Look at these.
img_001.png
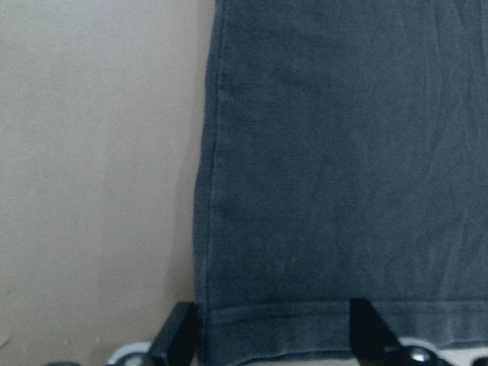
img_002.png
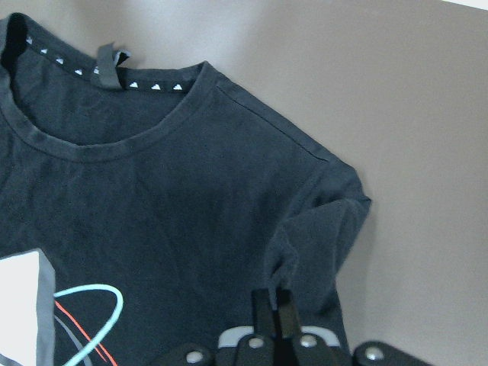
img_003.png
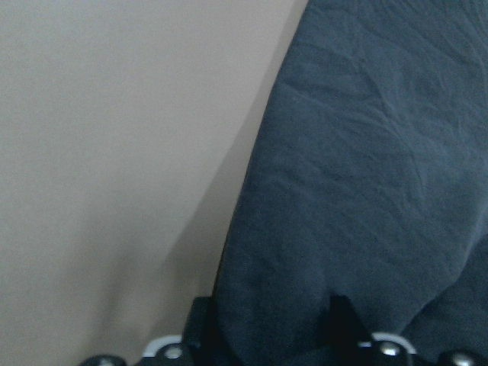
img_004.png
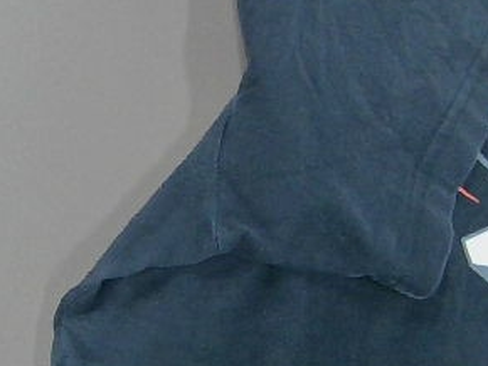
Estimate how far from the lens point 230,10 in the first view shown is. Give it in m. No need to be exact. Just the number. 0.17
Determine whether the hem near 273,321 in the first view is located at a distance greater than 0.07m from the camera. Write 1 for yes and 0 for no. 1
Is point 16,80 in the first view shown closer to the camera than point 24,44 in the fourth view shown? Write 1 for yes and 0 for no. 1
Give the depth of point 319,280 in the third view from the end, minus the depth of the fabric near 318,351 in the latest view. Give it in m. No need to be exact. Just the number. -0.16
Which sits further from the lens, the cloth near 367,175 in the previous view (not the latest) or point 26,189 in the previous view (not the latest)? cloth near 367,175 in the previous view (not the latest)
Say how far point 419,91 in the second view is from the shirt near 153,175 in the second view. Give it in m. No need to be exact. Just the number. 0.26
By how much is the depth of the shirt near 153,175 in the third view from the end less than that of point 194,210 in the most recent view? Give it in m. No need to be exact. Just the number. 0.05
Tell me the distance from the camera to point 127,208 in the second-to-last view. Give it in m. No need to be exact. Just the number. 0.15
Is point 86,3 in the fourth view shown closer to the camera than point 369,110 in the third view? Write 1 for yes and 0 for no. 0
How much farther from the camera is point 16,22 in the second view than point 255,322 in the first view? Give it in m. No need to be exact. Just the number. 0.22
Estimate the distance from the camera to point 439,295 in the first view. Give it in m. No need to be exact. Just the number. 0.18
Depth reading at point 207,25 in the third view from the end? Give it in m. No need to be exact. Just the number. 0.36
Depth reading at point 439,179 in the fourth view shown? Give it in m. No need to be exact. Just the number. 0.41
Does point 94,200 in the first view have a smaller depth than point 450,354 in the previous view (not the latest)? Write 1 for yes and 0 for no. 0
